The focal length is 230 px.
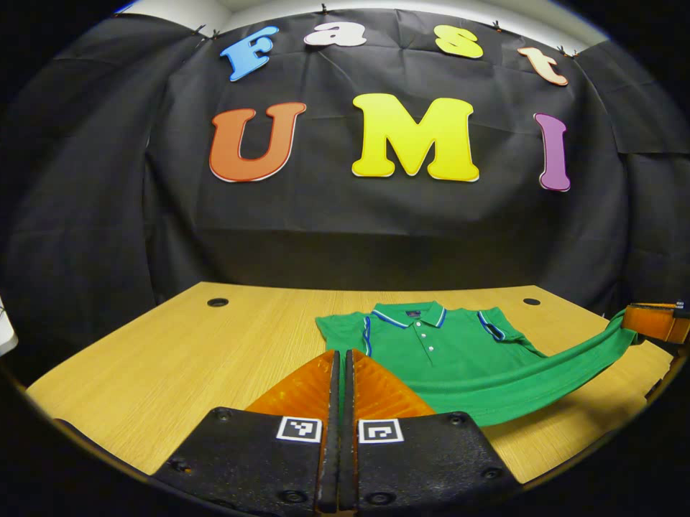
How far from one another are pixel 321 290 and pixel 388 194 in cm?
37.1

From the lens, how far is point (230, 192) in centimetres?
63.6

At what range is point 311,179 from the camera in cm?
62.3

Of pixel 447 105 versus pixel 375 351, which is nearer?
pixel 375 351

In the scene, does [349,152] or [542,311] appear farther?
[349,152]

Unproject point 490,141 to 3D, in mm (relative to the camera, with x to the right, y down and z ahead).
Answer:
(490, -456, 569)

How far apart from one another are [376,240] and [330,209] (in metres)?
0.17

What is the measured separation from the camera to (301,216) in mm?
635

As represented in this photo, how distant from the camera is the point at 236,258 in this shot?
66.0 cm

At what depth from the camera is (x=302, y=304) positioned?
1.849 ft

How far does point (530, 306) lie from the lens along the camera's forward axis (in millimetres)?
466

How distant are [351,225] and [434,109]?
0.53 metres

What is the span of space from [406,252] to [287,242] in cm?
34.2

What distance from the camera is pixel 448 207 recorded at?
0.62 m

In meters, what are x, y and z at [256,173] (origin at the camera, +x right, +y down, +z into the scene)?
(-0.270, -0.296, 0.625)

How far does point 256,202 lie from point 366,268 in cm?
39.4

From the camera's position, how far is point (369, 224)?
632 millimetres

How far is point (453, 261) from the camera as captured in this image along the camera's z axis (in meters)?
0.64

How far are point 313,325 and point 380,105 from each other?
0.74m

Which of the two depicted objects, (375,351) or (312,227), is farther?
(312,227)

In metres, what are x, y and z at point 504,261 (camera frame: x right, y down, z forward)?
(0.528, 0.011, 0.630)
